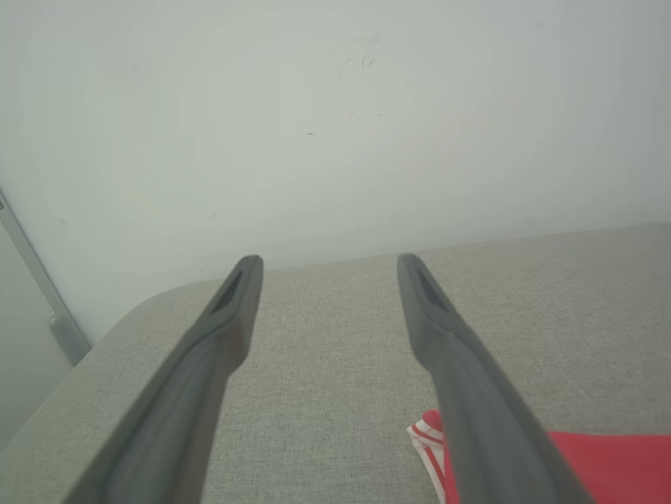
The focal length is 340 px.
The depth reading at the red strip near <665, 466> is 17.9 centimeters.
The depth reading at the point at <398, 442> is 23.0 centimeters.
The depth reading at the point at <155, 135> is 57.3 centimeters.
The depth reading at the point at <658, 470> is 17.8 centimeters.
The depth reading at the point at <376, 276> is 42.8 centimeters.
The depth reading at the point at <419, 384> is 26.5 centimeters.
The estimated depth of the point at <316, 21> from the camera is 48.6 centimeters.
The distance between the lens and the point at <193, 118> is 55.8 centimeters.
